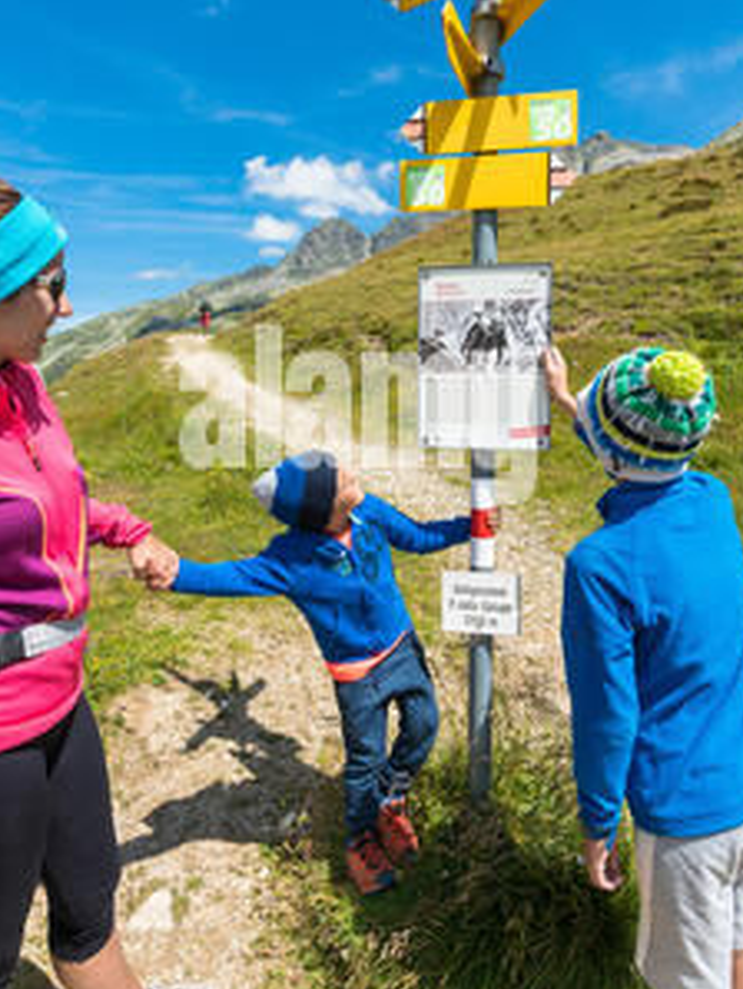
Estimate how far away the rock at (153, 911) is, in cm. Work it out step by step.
Opposite edges: (127, 919), (175, 919)
Actual size: about 24.1 cm
Apparent size = 175 - 127 = 48 px
Focal length: about 640 px
Distance = focal length * actual size / apparent size = 640 * 24.1 / 48 = 321.3 cm
